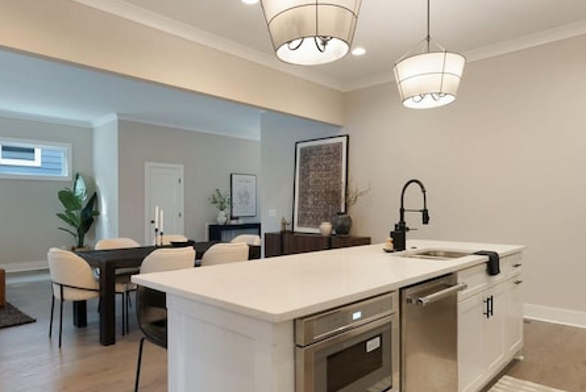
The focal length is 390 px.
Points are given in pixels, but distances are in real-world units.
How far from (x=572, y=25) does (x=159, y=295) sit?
178 inches

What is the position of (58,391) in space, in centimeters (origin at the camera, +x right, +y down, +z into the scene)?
(-155, 129, 244)

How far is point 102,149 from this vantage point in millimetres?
7393

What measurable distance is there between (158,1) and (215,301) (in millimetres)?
2952

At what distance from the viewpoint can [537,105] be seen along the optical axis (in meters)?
4.22

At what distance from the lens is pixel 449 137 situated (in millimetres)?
4779

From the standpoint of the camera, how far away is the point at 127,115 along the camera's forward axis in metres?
6.87

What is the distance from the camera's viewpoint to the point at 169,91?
5.37 metres

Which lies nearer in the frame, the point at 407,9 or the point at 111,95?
the point at 407,9

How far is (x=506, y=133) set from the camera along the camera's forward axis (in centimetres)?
440

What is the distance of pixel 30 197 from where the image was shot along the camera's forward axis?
687 centimetres

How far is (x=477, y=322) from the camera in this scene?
2.37 meters

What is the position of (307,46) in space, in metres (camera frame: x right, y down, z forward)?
(0.07, -0.82, 2.18)

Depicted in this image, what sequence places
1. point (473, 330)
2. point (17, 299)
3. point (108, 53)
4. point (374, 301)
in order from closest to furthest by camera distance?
point (374, 301) < point (473, 330) < point (108, 53) < point (17, 299)

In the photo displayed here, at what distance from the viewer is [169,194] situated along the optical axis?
765cm

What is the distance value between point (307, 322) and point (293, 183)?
4.94 metres

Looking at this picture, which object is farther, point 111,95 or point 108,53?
point 111,95

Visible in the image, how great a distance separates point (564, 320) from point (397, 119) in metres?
2.88

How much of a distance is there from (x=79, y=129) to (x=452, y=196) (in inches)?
272

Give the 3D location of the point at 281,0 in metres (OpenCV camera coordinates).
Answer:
(-0.06, -0.90, 1.82)

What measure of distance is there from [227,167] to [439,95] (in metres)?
6.54

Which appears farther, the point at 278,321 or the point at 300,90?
the point at 300,90

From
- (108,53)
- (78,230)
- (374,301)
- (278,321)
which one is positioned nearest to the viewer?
(278,321)
